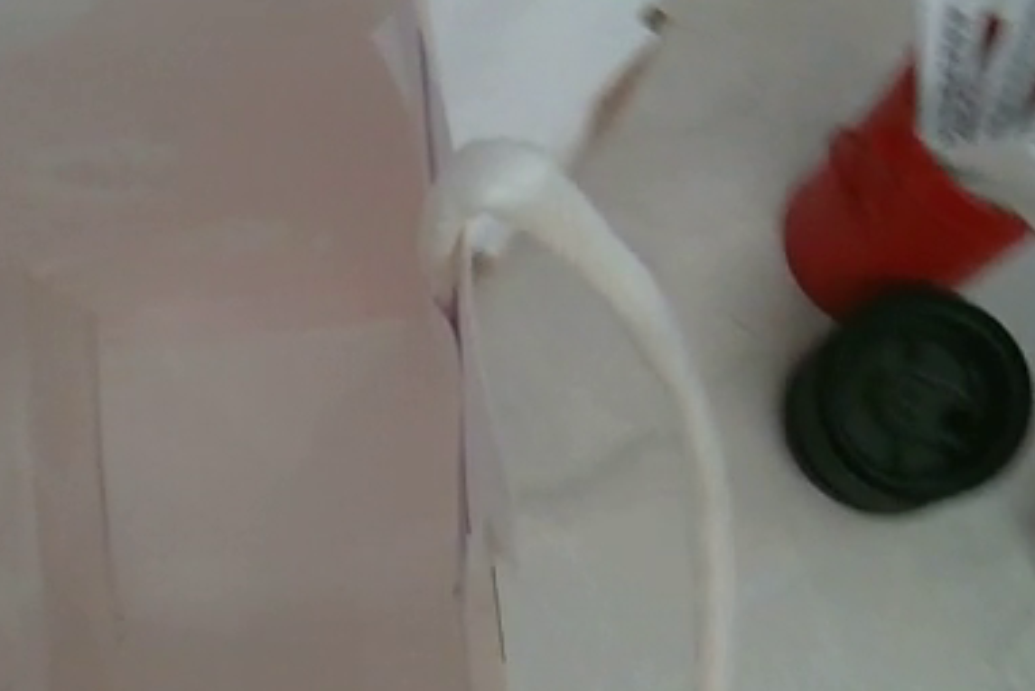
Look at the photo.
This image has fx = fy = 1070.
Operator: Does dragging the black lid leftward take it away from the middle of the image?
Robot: no
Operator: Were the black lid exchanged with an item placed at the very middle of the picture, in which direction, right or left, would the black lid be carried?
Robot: left
